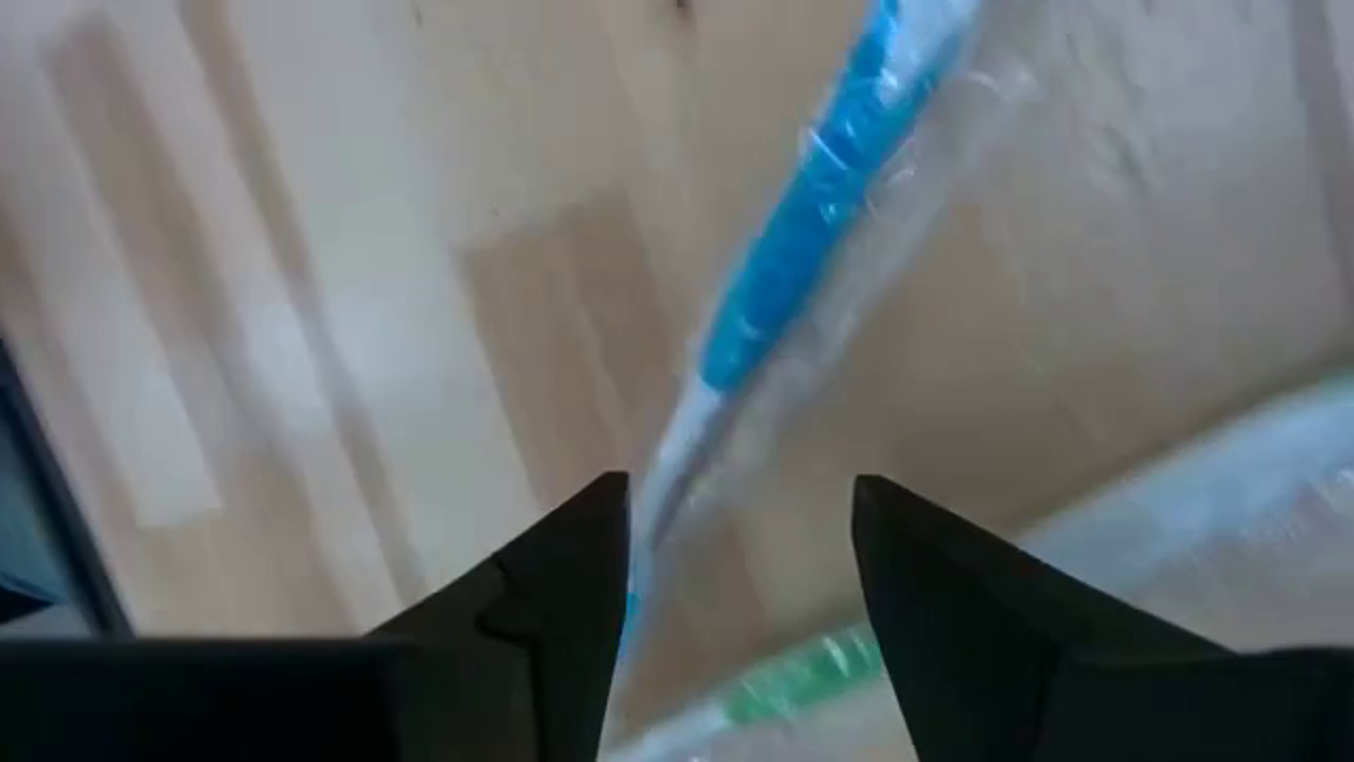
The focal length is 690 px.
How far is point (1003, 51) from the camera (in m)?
0.095
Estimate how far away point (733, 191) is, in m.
0.112
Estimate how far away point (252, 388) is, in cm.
15.7
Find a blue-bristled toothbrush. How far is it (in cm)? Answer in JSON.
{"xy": [904, 53], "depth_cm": 9.8}
